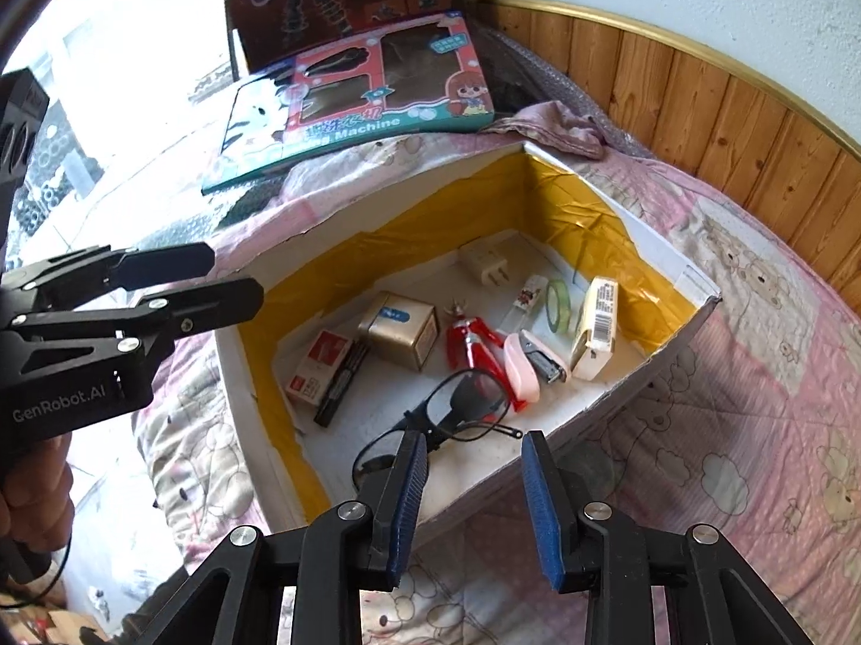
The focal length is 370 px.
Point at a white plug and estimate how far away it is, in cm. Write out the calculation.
Location: (486, 265)
Endpoints: (463, 245), (507, 283)
Size in pixels = √((507 − 463)² + (283 − 245)²) = 58 px
Actual size ≈ 6.0 cm
Distance from the camera = focal length × actual size / size in pixels = 370 × 6.0 / 58 = 38.3 cm
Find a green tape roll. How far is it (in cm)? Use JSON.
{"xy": [558, 298], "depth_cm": 35.3}
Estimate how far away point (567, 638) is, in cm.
20.1
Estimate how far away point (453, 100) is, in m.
0.451
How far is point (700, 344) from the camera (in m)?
0.325
